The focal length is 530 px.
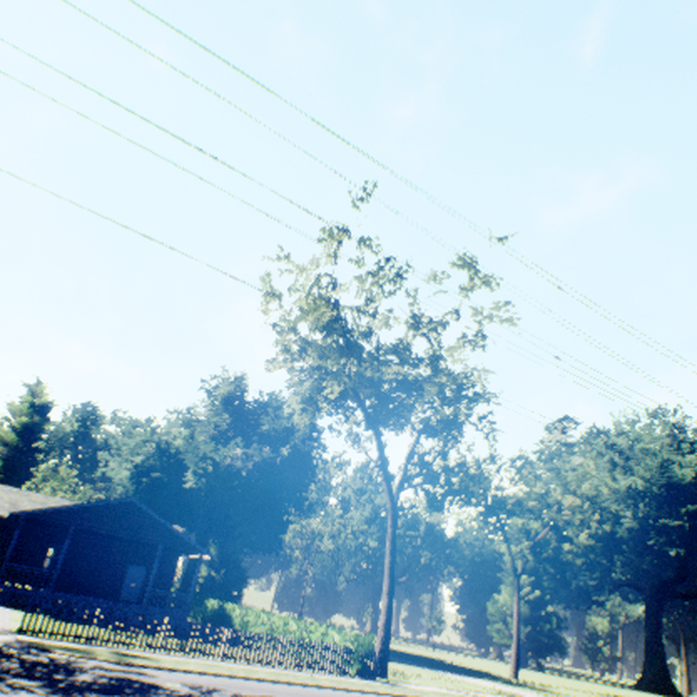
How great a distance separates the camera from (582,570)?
72.8 meters

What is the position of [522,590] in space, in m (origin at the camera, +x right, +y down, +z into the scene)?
(24.16, 34.19, 71.98)

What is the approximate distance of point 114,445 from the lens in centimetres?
5058

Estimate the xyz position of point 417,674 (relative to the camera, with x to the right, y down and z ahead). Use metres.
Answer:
(4.05, 19.52, 30.03)

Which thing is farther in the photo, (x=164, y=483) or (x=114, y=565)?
(x=164, y=483)

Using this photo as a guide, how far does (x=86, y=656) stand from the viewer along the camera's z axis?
49.3 feet

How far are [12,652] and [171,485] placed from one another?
3422 centimetres

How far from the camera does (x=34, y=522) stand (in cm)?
3111

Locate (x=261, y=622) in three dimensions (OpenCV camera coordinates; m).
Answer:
(-5.40, 17.11, 31.34)

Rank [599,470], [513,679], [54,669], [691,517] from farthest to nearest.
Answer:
[599,470]
[691,517]
[513,679]
[54,669]

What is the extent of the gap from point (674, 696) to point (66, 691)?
7998 cm

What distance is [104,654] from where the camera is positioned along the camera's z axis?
52.2 ft

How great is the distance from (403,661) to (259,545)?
1555 centimetres

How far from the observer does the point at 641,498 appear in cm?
6113

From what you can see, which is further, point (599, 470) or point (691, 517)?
point (599, 470)

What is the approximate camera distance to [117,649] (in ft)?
57.6

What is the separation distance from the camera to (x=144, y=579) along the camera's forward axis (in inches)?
1323

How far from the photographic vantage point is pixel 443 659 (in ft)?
175

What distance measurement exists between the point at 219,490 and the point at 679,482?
56189mm

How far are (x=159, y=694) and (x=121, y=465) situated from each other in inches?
1663

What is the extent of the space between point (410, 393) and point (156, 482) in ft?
99.3

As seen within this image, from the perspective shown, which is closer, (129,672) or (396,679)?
(129,672)

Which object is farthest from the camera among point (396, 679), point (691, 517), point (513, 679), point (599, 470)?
point (599, 470)
